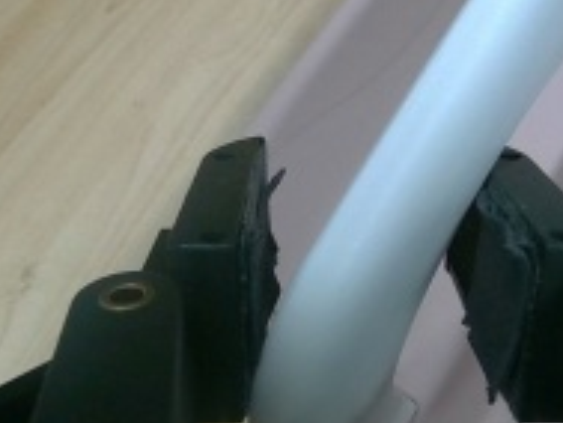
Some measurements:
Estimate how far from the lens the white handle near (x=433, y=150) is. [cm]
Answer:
9.0
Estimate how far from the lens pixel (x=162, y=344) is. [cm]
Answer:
6.9
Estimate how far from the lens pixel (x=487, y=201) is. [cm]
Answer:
9.3
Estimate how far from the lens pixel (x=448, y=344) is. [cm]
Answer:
20.0
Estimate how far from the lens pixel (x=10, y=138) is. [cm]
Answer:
35.3
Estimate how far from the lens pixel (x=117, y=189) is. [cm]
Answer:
34.0
